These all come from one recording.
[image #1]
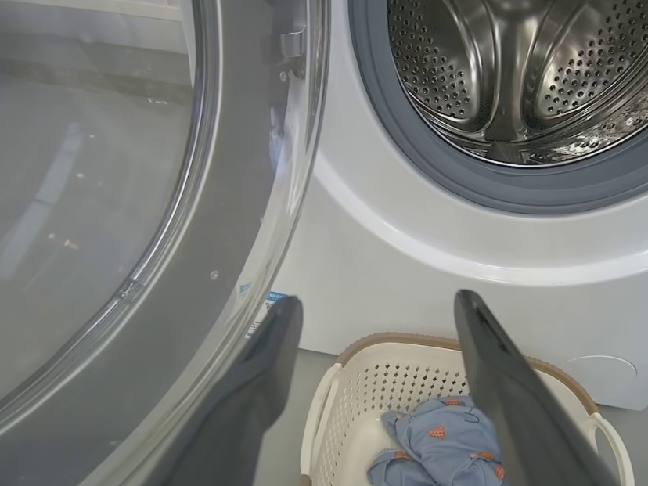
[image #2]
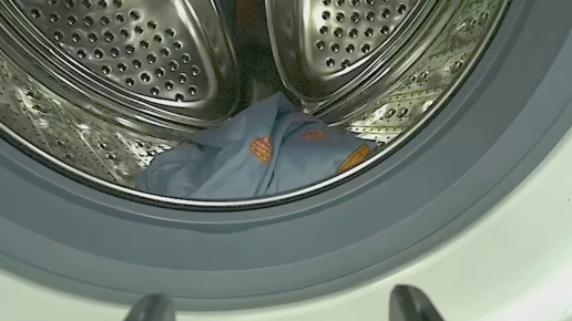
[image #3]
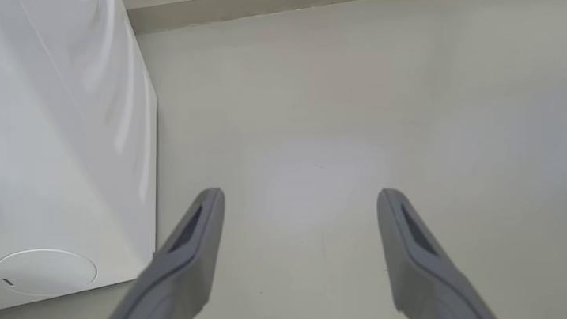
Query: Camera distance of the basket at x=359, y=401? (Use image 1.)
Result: Around 460 mm
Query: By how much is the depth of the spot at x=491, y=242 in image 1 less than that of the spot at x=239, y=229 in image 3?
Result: 192 mm
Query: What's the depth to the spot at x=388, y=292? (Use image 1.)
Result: Around 421 mm
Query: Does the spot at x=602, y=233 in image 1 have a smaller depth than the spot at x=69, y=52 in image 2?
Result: Yes
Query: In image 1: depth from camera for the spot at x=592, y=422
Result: Around 343 mm
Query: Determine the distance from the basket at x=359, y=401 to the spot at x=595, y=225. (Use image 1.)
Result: Around 323 mm
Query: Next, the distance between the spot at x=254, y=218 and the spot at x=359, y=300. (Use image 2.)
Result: Around 69 mm
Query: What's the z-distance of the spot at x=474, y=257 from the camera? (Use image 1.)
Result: Around 378 mm
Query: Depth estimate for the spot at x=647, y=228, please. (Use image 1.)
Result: Around 306 mm
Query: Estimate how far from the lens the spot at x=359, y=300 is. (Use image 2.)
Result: Around 269 mm
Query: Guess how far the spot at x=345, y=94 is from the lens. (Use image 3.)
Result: Around 748 mm
